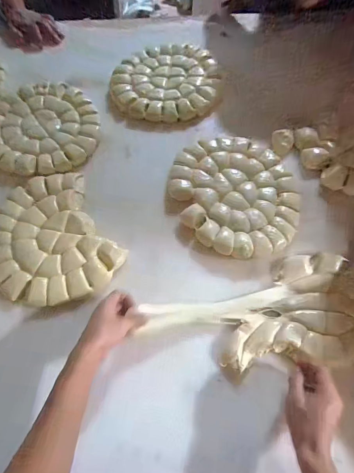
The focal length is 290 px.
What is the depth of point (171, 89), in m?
0.698
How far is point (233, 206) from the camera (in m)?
0.566
